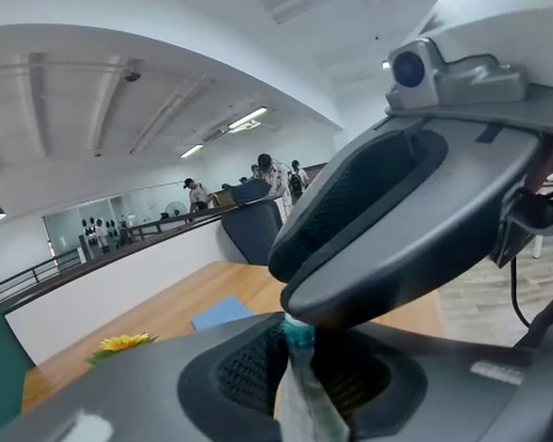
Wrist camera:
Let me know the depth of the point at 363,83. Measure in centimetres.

338.0

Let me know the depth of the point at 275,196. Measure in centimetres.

142.6

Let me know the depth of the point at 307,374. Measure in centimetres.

7.1

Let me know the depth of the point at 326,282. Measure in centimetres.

6.5

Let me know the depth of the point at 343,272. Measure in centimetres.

6.3

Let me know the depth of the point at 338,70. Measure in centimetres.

315.8

